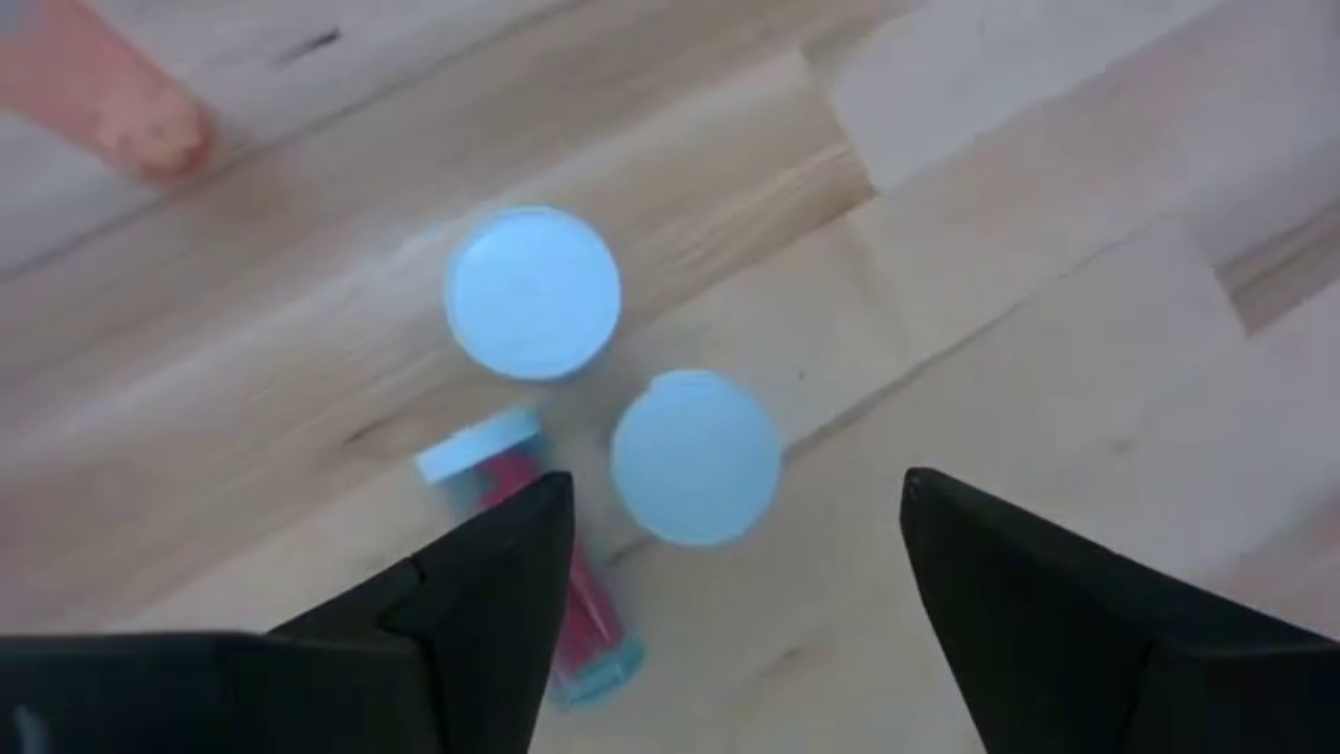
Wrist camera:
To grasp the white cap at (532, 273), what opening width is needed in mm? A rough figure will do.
26
